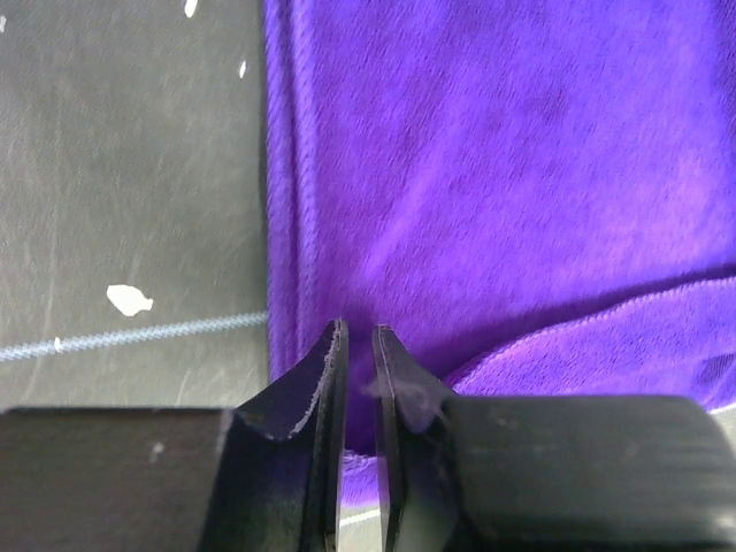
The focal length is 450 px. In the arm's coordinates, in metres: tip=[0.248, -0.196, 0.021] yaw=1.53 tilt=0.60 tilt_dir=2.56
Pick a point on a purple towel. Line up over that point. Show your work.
Purple towel: pixel (501, 175)
Spot straight below the gripper: (353, 325)
Offset right in the image ≈ 0.052 m
Offset up in the image ≈ 0.048 m
Image right, in the arm's axes = (cos(yaw), sin(yaw)) = (cos(1.53), sin(1.53)) = (0.041, 0.999)
Image up, in the arm's axes = (-sin(yaw), cos(yaw)) = (-0.999, 0.041)
Move = offset right × image right + offset up × image up = 0.052 × (0.041, 0.999) + 0.048 × (-0.999, 0.041) = (-0.046, 0.054) m
New position = tip + move = (0.248, -0.196) + (-0.046, 0.054) = (0.202, -0.142) m
Distance to move = √((-0.046)² + 0.054²) = 0.071 m
Lined up before the move (within 0.02 m)? 0.071 ≥ 0.02, so no
